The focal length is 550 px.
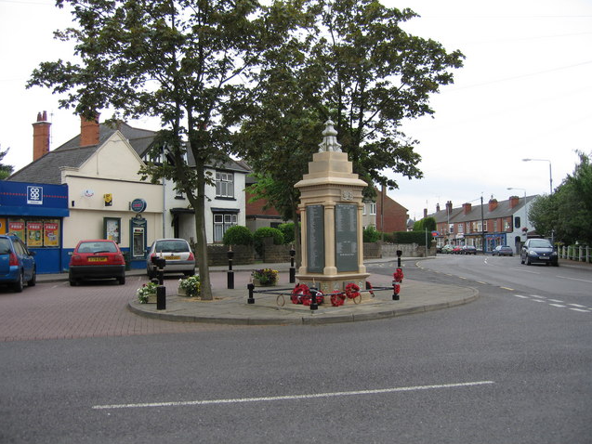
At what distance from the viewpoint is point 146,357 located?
24.9 feet

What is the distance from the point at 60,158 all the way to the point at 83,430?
29.7 meters

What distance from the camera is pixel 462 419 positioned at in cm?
473

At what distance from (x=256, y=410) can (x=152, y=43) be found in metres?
9.65

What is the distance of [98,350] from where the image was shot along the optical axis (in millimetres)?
8107

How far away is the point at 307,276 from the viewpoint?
1289cm

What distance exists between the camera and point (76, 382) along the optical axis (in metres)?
6.19

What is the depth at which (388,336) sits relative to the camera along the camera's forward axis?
353 inches

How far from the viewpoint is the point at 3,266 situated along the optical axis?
16.3 meters

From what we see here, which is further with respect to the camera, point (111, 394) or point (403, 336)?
point (403, 336)

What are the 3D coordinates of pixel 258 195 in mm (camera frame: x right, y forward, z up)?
(-2367, 35092, 1685)

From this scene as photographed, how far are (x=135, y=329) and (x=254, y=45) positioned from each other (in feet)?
23.6

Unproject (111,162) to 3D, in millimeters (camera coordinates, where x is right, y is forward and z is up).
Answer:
(-10008, 29820, 3243)

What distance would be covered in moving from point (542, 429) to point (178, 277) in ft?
68.1

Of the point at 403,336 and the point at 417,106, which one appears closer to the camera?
the point at 403,336

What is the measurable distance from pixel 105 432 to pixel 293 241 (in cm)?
3639

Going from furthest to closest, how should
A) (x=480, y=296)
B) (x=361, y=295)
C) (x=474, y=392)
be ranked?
1. (x=480, y=296)
2. (x=361, y=295)
3. (x=474, y=392)

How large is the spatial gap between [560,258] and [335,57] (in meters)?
34.4

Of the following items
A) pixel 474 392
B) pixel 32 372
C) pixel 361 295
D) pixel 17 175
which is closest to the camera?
pixel 474 392

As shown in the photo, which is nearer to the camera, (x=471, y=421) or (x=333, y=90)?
(x=471, y=421)

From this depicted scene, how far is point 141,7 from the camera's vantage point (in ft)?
41.2

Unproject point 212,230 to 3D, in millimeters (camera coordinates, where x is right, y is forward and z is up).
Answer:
(-5690, 37495, -601)

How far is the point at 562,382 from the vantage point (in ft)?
19.3
